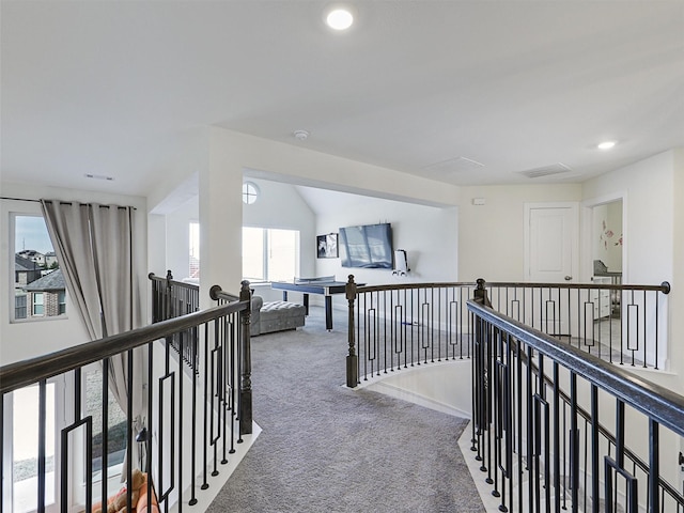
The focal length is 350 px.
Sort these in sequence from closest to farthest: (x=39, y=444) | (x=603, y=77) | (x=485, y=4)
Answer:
1. (x=39, y=444)
2. (x=485, y=4)
3. (x=603, y=77)

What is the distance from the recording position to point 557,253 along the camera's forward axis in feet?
16.7

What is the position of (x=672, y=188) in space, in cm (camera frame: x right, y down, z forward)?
(335, -69, 358)

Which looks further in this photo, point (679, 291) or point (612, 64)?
point (679, 291)

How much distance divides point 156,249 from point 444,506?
549 cm

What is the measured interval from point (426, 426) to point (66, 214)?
5410 millimetres

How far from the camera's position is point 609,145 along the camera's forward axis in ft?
11.3

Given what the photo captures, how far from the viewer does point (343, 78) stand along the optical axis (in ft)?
7.13

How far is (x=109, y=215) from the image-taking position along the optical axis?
5297 millimetres

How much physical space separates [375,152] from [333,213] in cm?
425

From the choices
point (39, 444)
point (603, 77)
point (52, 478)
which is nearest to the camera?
point (39, 444)

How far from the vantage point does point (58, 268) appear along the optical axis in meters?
5.16

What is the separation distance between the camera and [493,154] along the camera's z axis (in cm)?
376

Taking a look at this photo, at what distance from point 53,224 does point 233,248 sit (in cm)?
351

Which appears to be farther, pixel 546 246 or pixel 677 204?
pixel 546 246

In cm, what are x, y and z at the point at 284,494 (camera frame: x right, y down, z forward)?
(-28, 116, 172)

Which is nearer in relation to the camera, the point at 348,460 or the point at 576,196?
the point at 348,460

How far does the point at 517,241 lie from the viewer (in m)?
5.25

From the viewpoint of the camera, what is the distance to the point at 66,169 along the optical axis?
4156 millimetres

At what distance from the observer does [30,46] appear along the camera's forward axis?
6.00 ft

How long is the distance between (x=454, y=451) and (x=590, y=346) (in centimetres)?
338

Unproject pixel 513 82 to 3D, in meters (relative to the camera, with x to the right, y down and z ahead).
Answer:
(1.09, -1.10, 2.24)

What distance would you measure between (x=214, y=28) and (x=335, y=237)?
20.4 ft
